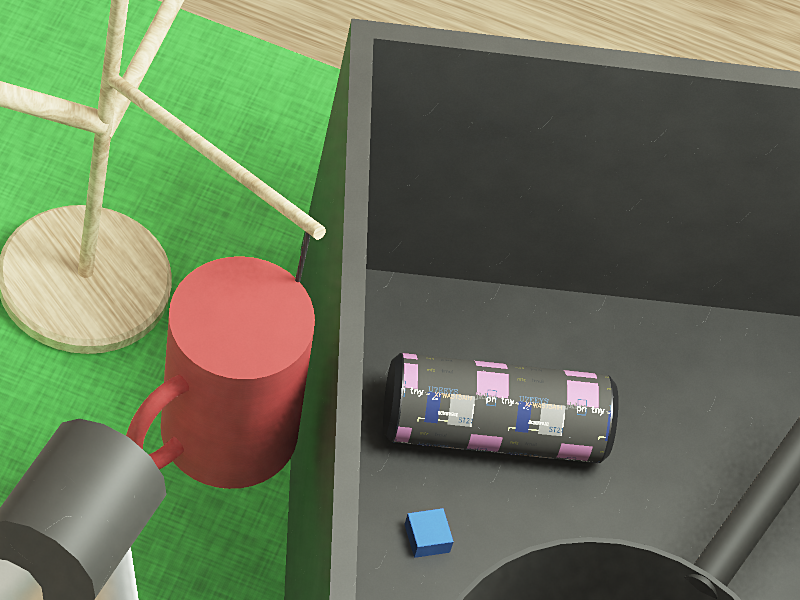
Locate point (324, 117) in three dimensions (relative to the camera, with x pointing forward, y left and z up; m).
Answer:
(1.988, 0.049, 0.117)

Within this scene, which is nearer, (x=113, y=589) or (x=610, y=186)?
(x=113, y=589)

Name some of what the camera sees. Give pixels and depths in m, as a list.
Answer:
- block [428, 533]: 1.799 m
- mug [232, 373]: 1.595 m

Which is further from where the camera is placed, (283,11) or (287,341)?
(283,11)

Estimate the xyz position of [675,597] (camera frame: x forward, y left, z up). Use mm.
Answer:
(1717, -153, -165)

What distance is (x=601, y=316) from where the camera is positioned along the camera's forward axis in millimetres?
1927

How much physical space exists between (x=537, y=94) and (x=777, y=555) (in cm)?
31.4

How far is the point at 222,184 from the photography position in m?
1.944

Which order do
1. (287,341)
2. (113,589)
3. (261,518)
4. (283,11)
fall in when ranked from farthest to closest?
1. (283,11)
2. (261,518)
3. (287,341)
4. (113,589)

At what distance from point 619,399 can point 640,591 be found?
195mm

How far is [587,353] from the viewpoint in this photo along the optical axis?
1.908 meters

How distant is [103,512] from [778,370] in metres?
0.750

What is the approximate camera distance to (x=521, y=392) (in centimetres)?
181.9

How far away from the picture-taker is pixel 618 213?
1869 mm

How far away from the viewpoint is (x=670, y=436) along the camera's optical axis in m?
1.882

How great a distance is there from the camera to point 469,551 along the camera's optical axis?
5.943 ft

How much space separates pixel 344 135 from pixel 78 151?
285 mm

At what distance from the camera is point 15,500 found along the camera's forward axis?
1.267 m
